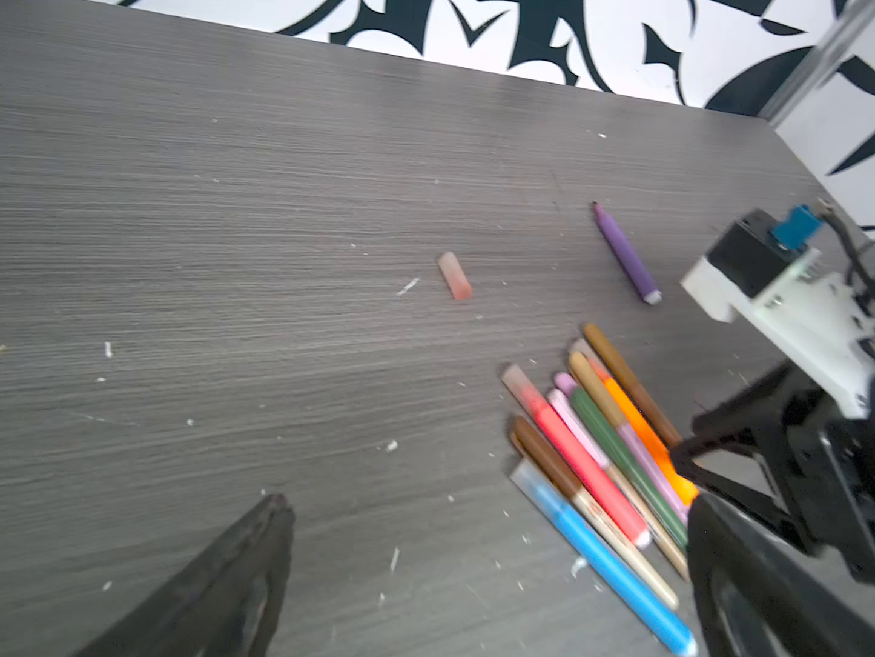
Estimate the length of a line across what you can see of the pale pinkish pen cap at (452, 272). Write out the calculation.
Actual span ≈ 4.1 cm
Endpoints: (443, 253), (465, 298)
Apparent span = sqrt((465 - 443)^2 + (298 - 253)^2) = 50 px
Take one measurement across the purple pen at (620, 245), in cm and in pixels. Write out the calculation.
Actual span ≈ 12.3 cm
Endpoints: (593, 202), (657, 303)
Apparent span = sqrt((657 - 593)^2 + (303 - 202)^2) = 120 px
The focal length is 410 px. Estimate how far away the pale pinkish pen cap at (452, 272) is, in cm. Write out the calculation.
Depth = focal length * actual span / apparent span = 410 * 4.1 / 50 = 33.6 cm
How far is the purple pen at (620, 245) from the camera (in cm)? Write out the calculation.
Depth = focal length * actual span / apparent span = 410 * 12.3 / 120 = 42.0 cm
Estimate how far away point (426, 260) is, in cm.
34.8
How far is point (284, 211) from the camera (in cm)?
33.6
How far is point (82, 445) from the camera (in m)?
0.216
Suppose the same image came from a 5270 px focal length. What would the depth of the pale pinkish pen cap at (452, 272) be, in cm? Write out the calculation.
Depth = focal length * actual span / apparent span = 5270 * 4.1 / 50 = 432.1 cm
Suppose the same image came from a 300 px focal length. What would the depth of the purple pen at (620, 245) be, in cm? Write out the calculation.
Depth = focal length * actual span / apparent span = 300 * 12.3 / 120 = 30.8 cm
